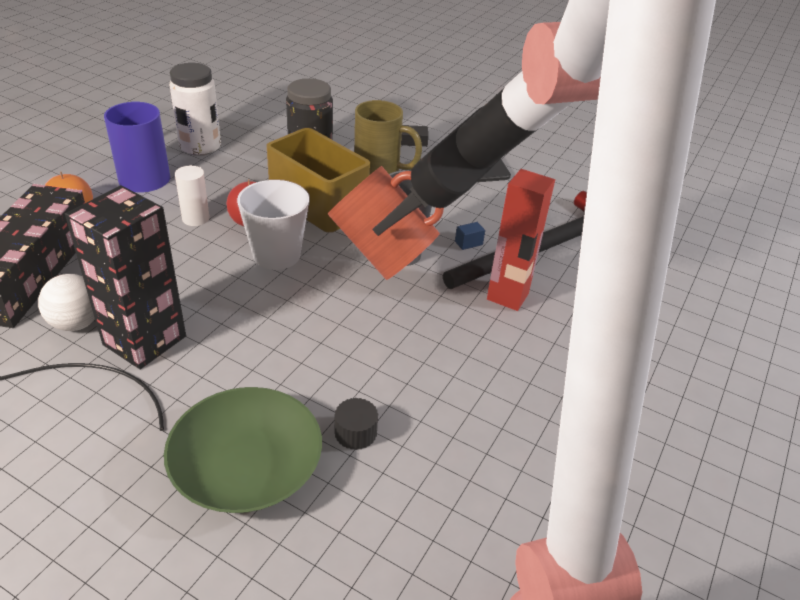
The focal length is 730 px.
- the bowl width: 6.0 inches
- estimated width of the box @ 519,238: 2.0 inches
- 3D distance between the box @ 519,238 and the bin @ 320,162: 15.0 inches
